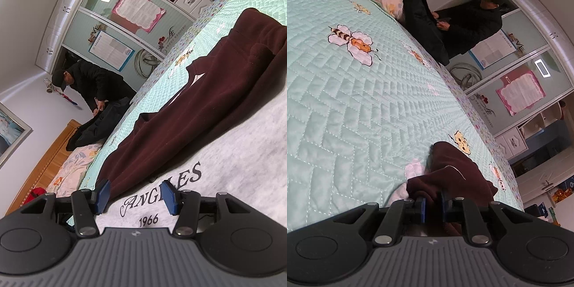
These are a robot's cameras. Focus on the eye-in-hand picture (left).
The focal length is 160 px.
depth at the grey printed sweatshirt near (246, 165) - 9.1 centimeters.
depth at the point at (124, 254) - 4.4 centimeters.
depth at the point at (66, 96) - 243.9 centimeters.
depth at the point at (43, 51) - 225.5 centimeters.
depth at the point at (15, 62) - 185.7 centimeters.
